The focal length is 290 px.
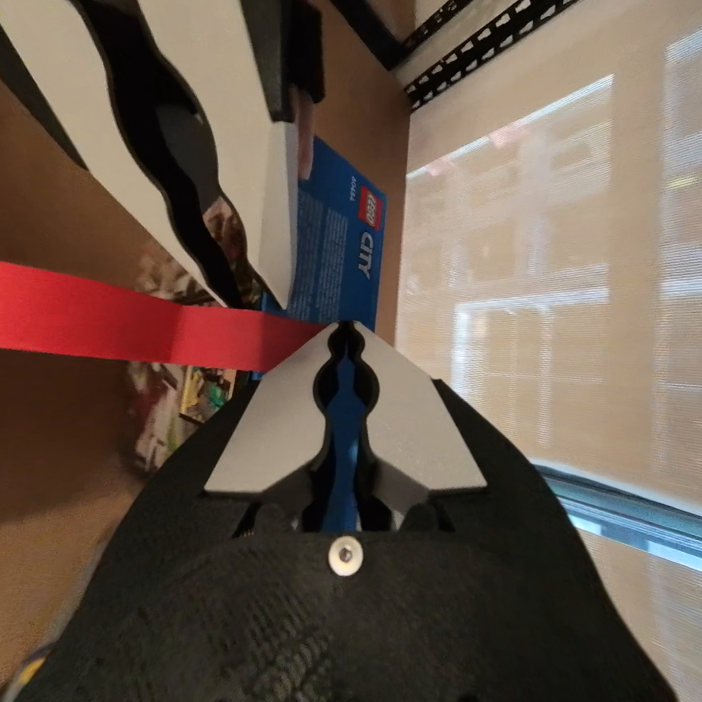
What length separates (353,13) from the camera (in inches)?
21.29

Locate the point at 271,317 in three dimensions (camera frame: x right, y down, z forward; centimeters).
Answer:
(-3.3, -1.4, 12.3)

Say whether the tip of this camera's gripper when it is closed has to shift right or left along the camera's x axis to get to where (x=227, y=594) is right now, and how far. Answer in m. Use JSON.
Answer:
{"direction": "left", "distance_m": 0.018}

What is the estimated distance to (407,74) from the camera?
65.2 cm

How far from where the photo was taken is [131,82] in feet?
0.28

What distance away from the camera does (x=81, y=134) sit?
0.289ft

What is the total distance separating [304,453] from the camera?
0.238 feet

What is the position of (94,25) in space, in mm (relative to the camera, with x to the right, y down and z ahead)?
(-64, -81, 74)

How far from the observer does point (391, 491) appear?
7.0 centimetres

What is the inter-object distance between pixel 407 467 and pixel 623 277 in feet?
1.54

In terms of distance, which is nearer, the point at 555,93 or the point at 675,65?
the point at 675,65

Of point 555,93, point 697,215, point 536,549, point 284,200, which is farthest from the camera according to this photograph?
point 555,93

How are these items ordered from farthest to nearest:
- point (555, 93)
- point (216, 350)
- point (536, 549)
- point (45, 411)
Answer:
point (555, 93) > point (45, 411) > point (216, 350) > point (536, 549)

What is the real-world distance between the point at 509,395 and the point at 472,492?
0.45 metres

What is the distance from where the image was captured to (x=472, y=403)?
1.632 ft

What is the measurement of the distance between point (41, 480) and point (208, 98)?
0.35 m

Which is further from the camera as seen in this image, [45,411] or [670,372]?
[670,372]

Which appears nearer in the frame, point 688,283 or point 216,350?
point 216,350

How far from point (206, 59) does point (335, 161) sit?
3.24 inches

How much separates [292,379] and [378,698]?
0.239 feet

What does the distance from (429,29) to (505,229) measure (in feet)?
1.55

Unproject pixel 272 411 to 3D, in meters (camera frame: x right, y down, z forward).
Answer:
(-0.023, 0.017, 0.084)

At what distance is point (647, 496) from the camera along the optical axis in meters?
0.35

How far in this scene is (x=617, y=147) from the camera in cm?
39.0

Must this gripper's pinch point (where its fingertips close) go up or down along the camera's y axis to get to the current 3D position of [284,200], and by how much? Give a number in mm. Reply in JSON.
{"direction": "up", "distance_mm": 35}

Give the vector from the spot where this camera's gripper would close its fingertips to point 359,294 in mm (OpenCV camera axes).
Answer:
(6, -18, 11)

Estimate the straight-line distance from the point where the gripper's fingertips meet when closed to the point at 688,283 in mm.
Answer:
431
